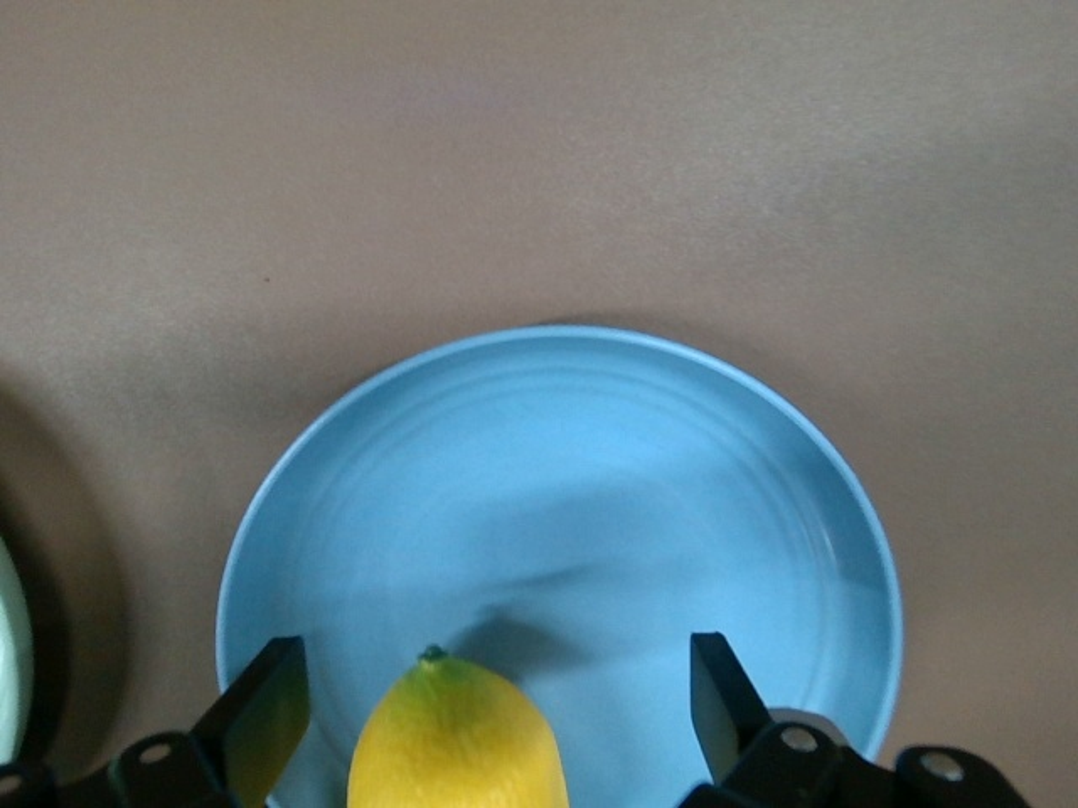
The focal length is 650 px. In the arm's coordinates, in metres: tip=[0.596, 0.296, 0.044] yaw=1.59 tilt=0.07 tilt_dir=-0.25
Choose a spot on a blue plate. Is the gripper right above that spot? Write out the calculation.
Blue plate: pixel (674, 489)
Going straight down, the gripper lands at: (509, 573)
Offset right in the image ≈ 0.051 m
Offset up in the image ≈ 0.027 m
Image right, in the arm's axes = (cos(yaw), sin(yaw)) = (cos(1.59), sin(1.59)) = (-0.019, 1.000)
Image up, in the arm's axes = (-sin(yaw), cos(yaw)) = (-1.000, -0.019)
Move = offset right × image right + offset up × image up = 0.051 × (-0.019, 1.000) + 0.027 × (-1.000, -0.019) = (-0.028, 0.050) m
New position = tip + move = (0.596, 0.296) + (-0.028, 0.050) = (0.568, 0.346) m
Distance to move = √((-0.028)² + 0.050²) = 0.057 m
Lined up (within 0.02 m)? 0.057 ≥ 0.02, so no
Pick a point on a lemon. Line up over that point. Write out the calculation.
Lemon: pixel (457, 741)
Going straight down, the gripper lands at: (509, 573)
Offset right in the image ≈ -0.011 m
Offset up in the image ≈ -0.026 m
Image right, in the arm's axes = (cos(yaw), sin(yaw)) = (cos(1.59), sin(1.59)) = (-0.019, 1.000)
Image up, in the arm's axes = (-sin(yaw), cos(yaw)) = (-1.000, -0.019)
Move = offset right × image right + offset up × image up = -0.011 × (-0.019, 1.000) + (-0.026) × (-1.000, -0.019) = (0.026, -0.011) m
New position = tip + move = (0.596, 0.296) + (0.026, -0.011) = (0.622, 0.285) m
Distance to move = √(0.026² + (-0.011)²) = 0.028 m
Lined up before the move (within 0.02 m)? 0.028 ≥ 0.02, so no
